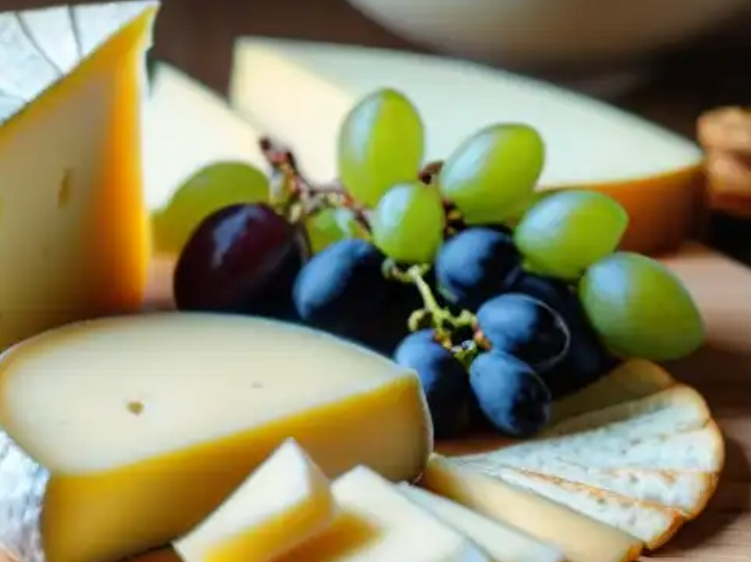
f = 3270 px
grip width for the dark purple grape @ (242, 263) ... 2 centimeters
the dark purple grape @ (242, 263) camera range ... 64 centimeters
